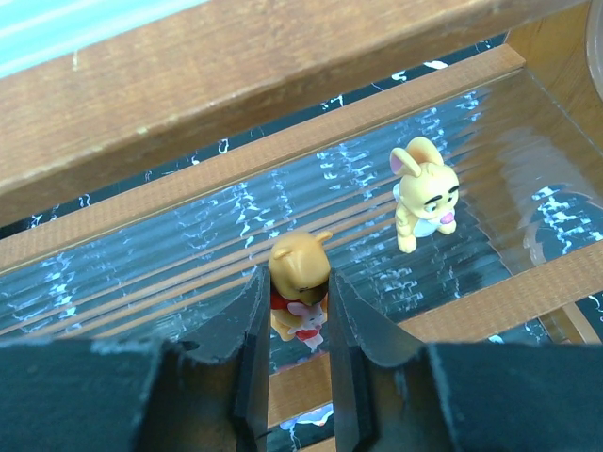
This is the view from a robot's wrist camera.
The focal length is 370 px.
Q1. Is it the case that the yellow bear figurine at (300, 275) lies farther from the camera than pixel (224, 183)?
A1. no

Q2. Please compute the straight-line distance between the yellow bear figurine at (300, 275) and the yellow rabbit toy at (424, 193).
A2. 2.3 in

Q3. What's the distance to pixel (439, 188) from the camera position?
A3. 5.7 in

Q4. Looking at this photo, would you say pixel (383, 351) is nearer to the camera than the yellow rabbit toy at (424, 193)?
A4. yes

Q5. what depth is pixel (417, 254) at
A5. 13.2 in

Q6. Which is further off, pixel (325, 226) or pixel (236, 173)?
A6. pixel (325, 226)

